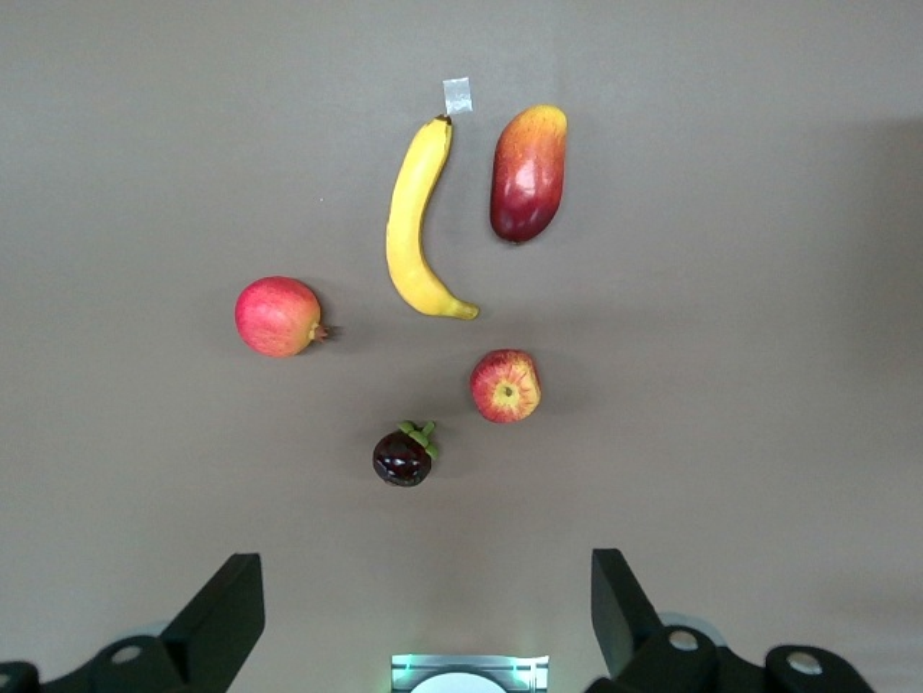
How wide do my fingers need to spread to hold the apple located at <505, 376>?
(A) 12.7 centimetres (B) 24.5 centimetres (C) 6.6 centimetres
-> (C)
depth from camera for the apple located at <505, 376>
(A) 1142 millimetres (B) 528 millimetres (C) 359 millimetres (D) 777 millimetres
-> (B)
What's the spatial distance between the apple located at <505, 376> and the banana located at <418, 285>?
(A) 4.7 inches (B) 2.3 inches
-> (A)
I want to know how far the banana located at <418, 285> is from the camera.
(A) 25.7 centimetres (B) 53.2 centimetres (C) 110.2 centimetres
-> (B)
